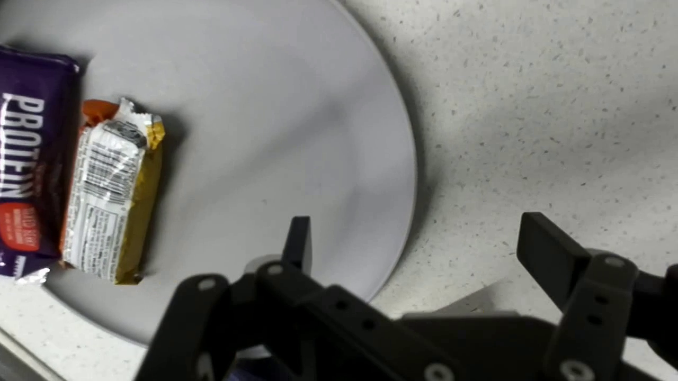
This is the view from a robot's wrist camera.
### I need the purple protein bar at (32,74) at the grey plate at (265,106). Do I move it left or right in the picture?
right

### Which way across the photo must the white-and-orange wrapped bar at (106,196) be dragged so that it reaches the grey plate at (265,106)? Answer right or left.
right

### With respect to the picture, does the grey plate at (265,106) head down or up to reach the white-and-orange wrapped bar at (106,196)?
down

### In the camera image, is the purple protein bar at (32,74) up or down from the white-and-orange wrapped bar at (106,196)?
up

